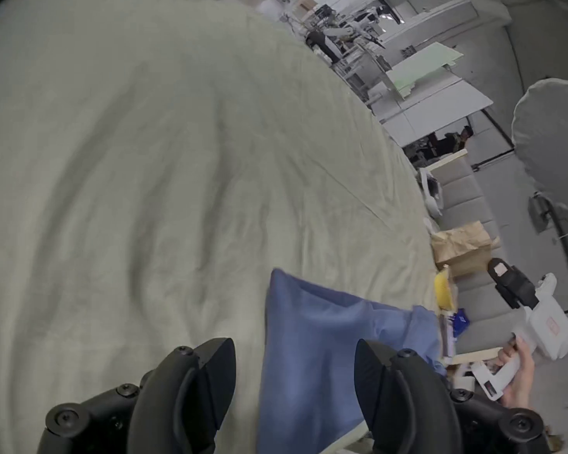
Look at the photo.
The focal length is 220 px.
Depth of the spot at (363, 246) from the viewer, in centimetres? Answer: Around 29.2 cm.
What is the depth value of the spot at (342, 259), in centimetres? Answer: The camera is 24.1 cm from the spot at (342, 259).
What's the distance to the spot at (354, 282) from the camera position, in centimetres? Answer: Looks like 24.4 cm.
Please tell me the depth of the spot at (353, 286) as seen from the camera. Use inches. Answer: 9.5 in.
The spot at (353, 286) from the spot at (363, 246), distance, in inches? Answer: Somewhere around 2.8 in.
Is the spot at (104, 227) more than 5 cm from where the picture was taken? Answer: yes
